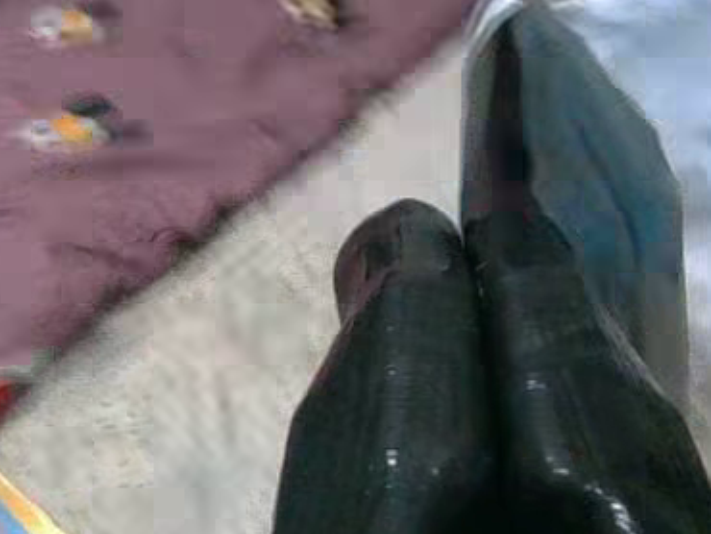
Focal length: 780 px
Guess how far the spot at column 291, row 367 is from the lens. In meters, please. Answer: 0.641
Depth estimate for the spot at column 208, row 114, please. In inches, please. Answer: 36.4
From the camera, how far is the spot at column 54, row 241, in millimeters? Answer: 713
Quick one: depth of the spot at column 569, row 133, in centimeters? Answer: 11.0
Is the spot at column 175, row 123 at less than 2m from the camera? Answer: yes
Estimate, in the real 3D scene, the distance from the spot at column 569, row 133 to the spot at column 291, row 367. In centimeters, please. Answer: 54.6
